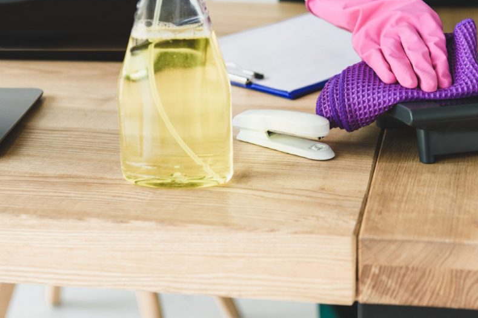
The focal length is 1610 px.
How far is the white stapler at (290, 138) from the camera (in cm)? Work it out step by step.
Opposite edges: (232, 125), (333, 150)
Actual size ≈ 10.5 cm
Apparent size = sqrt((333 - 232)^2 + (150 - 125)^2) = 104 px
Distance = focal length * actual size / apparent size = 1610 * 10.5 / 104 = 162.5 cm
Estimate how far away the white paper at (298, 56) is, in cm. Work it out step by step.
Opposite edges: (230, 73), (351, 40)
Actual size ≈ 14.7 cm
Apparent size = sqrt((351 - 230)^2 + (73 - 40)^2) = 125 px
Distance = focal length * actual size / apparent size = 1610 * 14.7 / 125 = 189.3 cm
